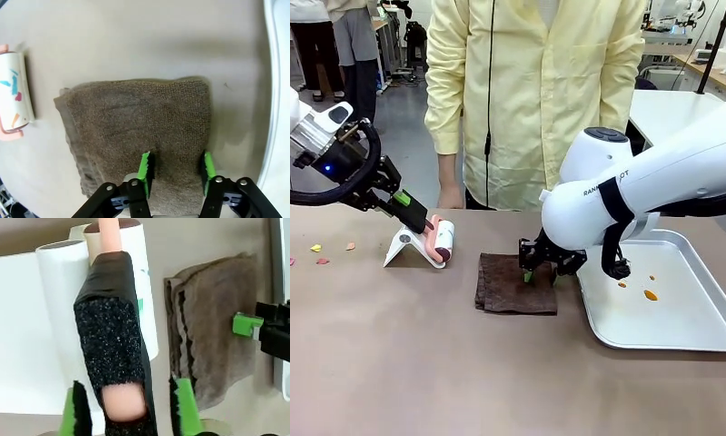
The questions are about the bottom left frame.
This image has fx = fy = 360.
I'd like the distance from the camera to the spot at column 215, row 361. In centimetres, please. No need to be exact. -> approximately 42cm
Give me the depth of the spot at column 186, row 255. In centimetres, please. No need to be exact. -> approximately 37cm
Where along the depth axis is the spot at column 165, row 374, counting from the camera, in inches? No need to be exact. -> approximately 15in
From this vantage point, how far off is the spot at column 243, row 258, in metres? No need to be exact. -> approximately 0.43m
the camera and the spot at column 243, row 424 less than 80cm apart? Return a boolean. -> true
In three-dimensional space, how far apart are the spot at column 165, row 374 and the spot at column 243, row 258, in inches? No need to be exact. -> approximately 7in
